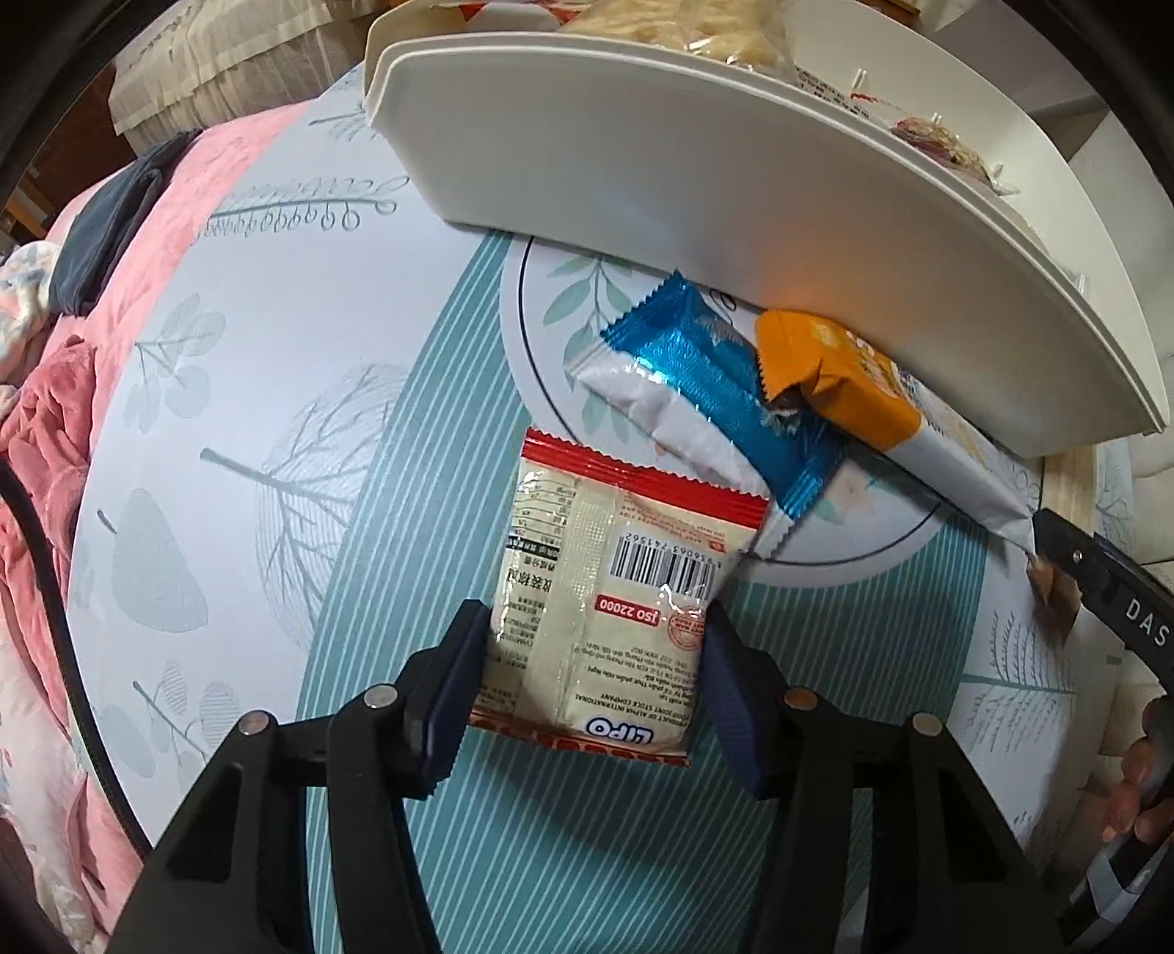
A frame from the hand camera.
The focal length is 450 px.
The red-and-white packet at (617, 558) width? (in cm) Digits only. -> 5.2
